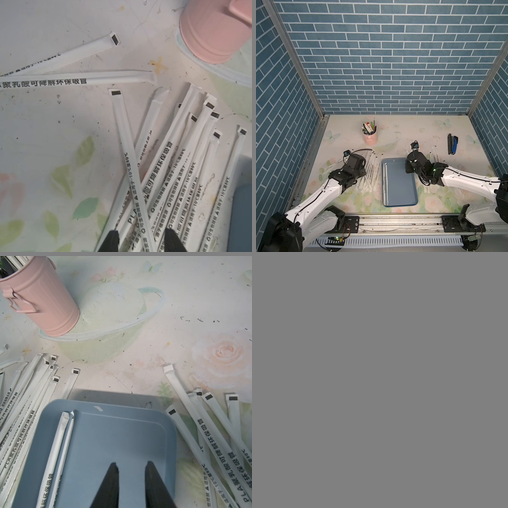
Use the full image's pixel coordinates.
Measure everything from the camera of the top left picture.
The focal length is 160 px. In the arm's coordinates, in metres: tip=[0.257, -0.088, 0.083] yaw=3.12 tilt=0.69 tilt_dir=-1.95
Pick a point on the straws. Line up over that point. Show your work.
Straws: pixel (130, 167)
Where the gripper would land: (121, 206)
Offset right in the image ≈ 0.009 m
Offset up in the image ≈ 0.038 m
Image right, in the arm's axes = (cos(yaw), sin(yaw)) = (cos(3.12), sin(3.12)) = (-1.000, 0.022)
Image up, in the arm's axes = (-sin(yaw), cos(yaw)) = (-0.022, -1.000)
Move = offset right · image right + offset up · image up = 0.009 · (-1.000, 0.022) + 0.038 · (-0.022, -1.000) = (-0.010, -0.038) m
New position = tip + move = (0.257, -0.088) + (-0.010, -0.038) = (0.247, -0.126) m
Length of the move = √((-0.010)² + (-0.038)²) = 0.039 m
Lined up already (within 0.02 m)? 0.039 ≥ 0.02, so no
